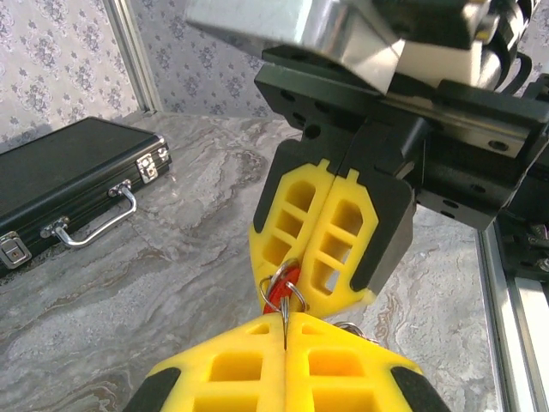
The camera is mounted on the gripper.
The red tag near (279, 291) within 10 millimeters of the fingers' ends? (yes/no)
no

